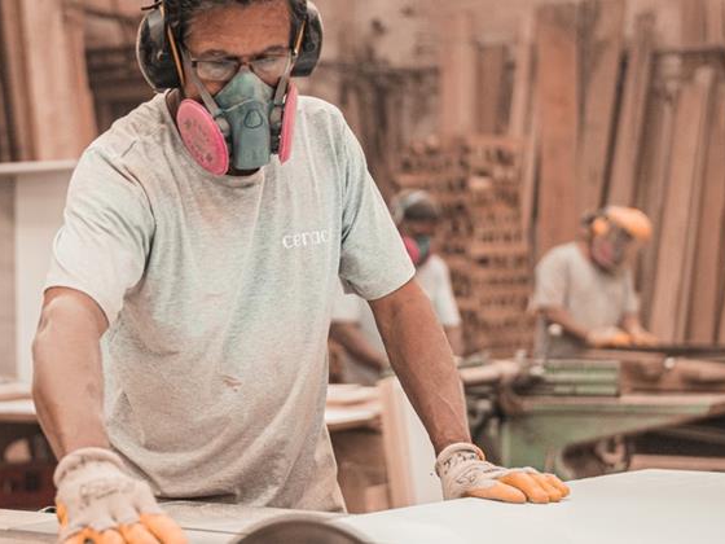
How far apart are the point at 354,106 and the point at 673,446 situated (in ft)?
13.8

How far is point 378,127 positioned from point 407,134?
7.6 inches

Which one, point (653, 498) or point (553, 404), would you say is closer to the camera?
point (653, 498)

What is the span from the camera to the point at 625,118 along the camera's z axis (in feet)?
29.5

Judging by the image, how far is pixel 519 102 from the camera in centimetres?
918

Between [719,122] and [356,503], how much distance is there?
207 inches

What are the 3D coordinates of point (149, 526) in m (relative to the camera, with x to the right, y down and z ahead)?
(-0.23, 0.27, 1.54)

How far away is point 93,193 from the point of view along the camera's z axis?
1.90 metres

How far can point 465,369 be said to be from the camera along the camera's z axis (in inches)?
213

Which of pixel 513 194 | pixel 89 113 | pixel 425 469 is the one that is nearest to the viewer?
pixel 425 469

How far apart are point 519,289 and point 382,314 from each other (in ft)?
21.6

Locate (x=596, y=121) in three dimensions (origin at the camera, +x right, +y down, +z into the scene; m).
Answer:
(1.42, -0.92, 9.07)

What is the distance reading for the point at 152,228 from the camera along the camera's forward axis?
1.94m

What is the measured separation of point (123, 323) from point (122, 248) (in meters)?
0.19

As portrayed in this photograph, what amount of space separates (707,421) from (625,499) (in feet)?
13.0

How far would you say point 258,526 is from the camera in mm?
1468

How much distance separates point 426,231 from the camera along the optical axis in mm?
6297

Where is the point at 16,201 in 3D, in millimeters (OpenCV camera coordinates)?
(-1289, -263, 5392)

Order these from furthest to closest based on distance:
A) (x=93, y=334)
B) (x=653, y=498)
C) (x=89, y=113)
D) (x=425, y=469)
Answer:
(x=89, y=113) → (x=425, y=469) → (x=653, y=498) → (x=93, y=334)

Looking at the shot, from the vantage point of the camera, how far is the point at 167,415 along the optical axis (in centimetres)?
204

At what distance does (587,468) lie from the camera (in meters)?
5.89

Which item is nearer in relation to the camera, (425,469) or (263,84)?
(263,84)

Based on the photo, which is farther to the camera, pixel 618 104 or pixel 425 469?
pixel 618 104
